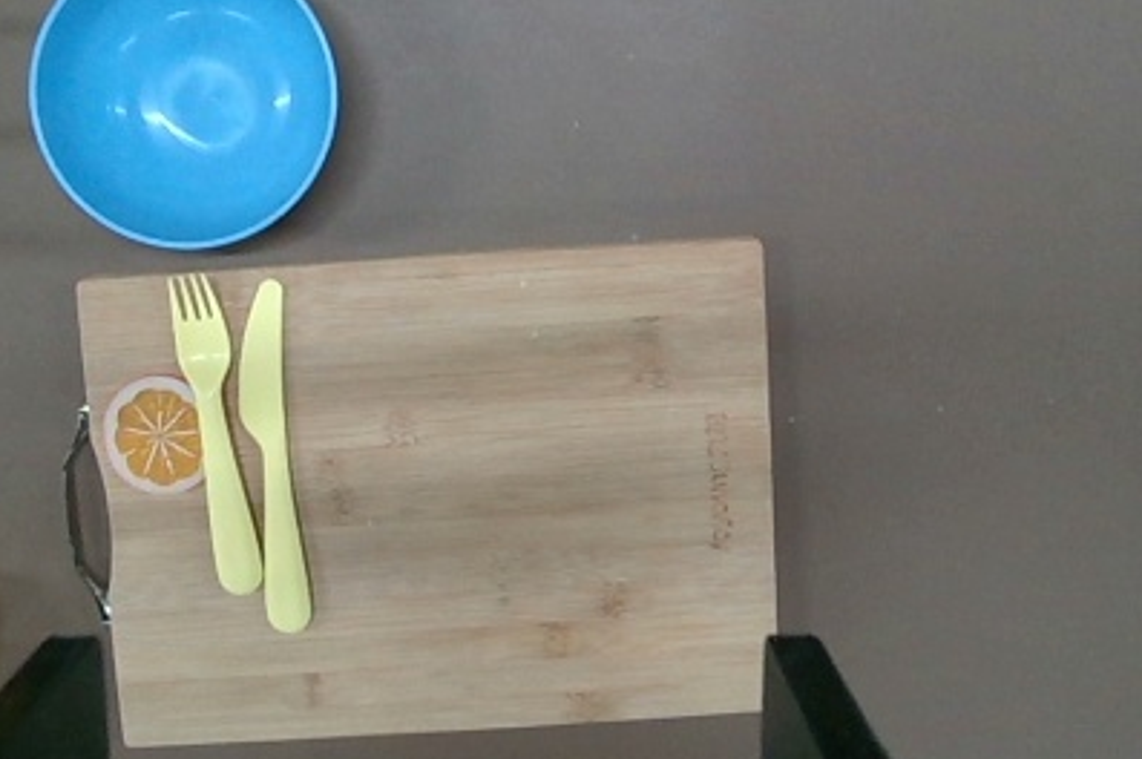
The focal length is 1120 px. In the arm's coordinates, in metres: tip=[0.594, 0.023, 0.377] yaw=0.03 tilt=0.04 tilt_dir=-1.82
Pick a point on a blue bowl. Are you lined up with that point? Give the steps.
Blue bowl: pixel (182, 61)
Where the gripper would land: (494, 273)
Gap right in the image ≈ -0.143 m
Gap up in the image ≈ 0.102 m
Image right, in the arm's axes = (cos(yaw), sin(yaw)) = (cos(0.03), sin(0.03)) = (1.000, 0.030)
Image up, in the arm's axes = (-sin(yaw), cos(yaw)) = (-0.030, 1.000)
Move = gap right · image right + gap up · image up = -0.143 · (1.000, 0.030) + 0.102 · (-0.030, 1.000) = (-0.146, 0.098) m
Goal = tip + move = (0.594, 0.023) + (-0.146, 0.098) = (0.448, 0.121) m
Distance to move = √((-0.146)² + 0.098²) = 0.176 m
Lined up (within 0.02 m)? 0.176 ≥ 0.02, so no
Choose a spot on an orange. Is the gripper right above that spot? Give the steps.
Orange: pixel (148, 435)
Where the gripper would land: (494, 273)
Gap right in the image ≈ -0.168 m
Gap up in the image ≈ -0.075 m
Image right, in the arm's axes = (cos(yaw), sin(yaw)) = (cos(0.03), sin(0.03)) = (1.000, 0.030)
Image up, in the arm's axes = (-sin(yaw), cos(yaw)) = (-0.030, 1.000)
Move = gap right · image right + gap up · image up = -0.168 · (1.000, 0.030) + (-0.075) · (-0.030, 1.000) = (-0.166, -0.080) m
Goal = tip + move = (0.594, 0.023) + (-0.166, -0.080) = (0.428, -0.057) m
Distance to move = √((-0.166)² + (-0.080)²) = 0.184 m
Lined up (within 0.02 m)? 0.184 ≥ 0.02, so no
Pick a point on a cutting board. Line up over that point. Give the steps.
Cutting board: pixel (533, 429)
Where the gripper would land: (494, 273)
Gap right in the image ≈ 0.018 m
Gap up in the image ≈ -0.077 m
Image right, in the arm's axes = (cos(yaw), sin(yaw)) = (cos(0.03), sin(0.03)) = (1.000, 0.030)
Image up, in the arm's axes = (-sin(yaw), cos(yaw)) = (-0.030, 1.000)
Move = gap right · image right + gap up · image up = 0.018 · (1.000, 0.030) + (-0.077) · (-0.030, 1.000) = (0.020, -0.076) m
Goal = tip + move = (0.594, 0.023) + (0.020, -0.076) = (0.614, -0.053) m
Distance to move = √(0.020² + (-0.076)²) = 0.079 m
Already lined up (within 0.02 m)? 0.079 ≥ 0.02, so no
